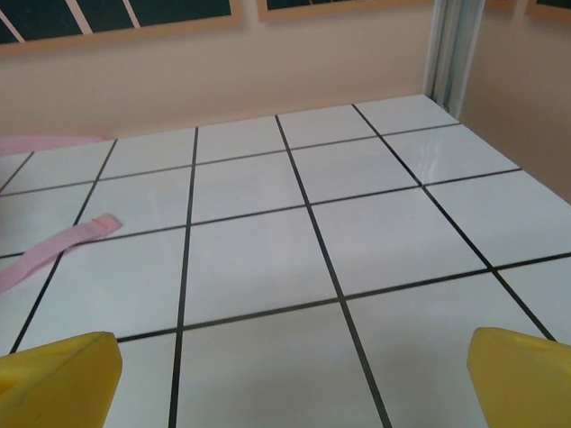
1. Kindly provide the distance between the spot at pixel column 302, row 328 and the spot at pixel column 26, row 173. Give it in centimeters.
36.5 cm
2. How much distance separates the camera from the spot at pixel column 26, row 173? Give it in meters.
0.390 m
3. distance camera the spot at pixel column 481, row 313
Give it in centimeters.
20.3 cm
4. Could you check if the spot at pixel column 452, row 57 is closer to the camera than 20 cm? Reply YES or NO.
NO
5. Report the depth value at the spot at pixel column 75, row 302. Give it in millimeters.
237 mm
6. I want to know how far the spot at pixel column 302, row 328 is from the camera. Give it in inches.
8.1 in
